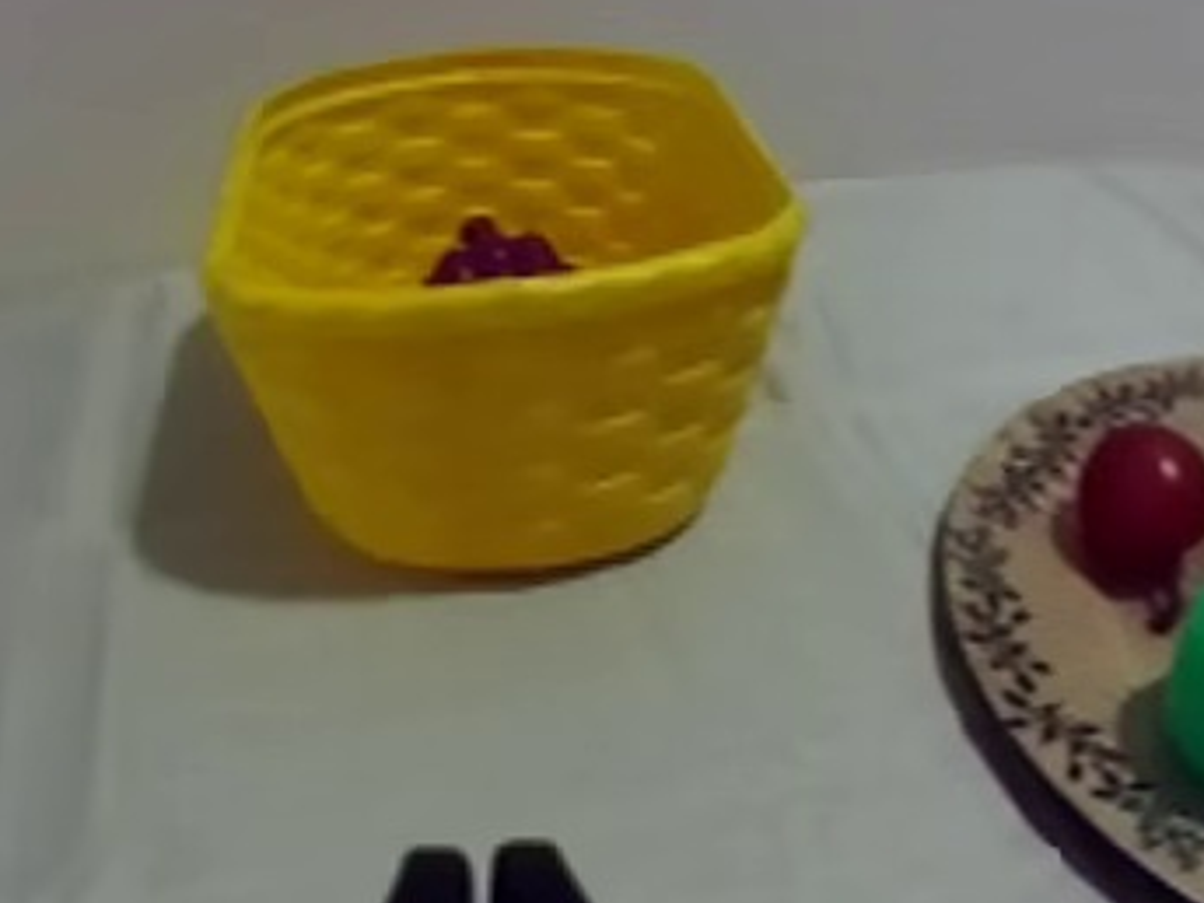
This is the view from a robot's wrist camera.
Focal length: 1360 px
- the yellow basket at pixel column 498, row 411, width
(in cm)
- Somewhere near 16.9cm.
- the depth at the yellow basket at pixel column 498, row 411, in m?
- 0.397m or so.
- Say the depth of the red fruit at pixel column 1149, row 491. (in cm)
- Close to 39.3cm.
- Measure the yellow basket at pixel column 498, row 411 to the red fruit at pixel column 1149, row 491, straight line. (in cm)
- Approximately 21.2cm.
